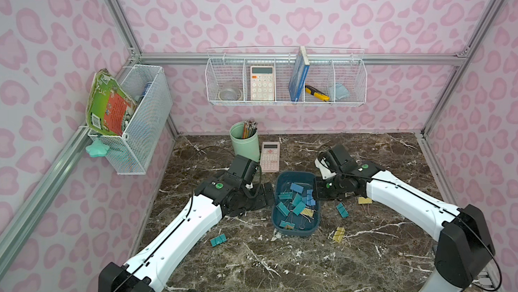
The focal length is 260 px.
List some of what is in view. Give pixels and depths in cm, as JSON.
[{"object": "yellow binder clip", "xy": [340, 231], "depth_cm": 91.4}, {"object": "teal binder clip", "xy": [344, 212], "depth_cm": 95.9}]
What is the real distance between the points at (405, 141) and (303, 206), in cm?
59.6
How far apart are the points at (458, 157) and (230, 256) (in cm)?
95.8
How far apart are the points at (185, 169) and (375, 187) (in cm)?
81.4
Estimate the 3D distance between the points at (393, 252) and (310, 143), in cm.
55.8
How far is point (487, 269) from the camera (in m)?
0.888
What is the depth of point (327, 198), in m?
0.762
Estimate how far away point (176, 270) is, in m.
0.848
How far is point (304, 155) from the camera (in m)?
1.150
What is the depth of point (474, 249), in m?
0.482
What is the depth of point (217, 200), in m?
0.530
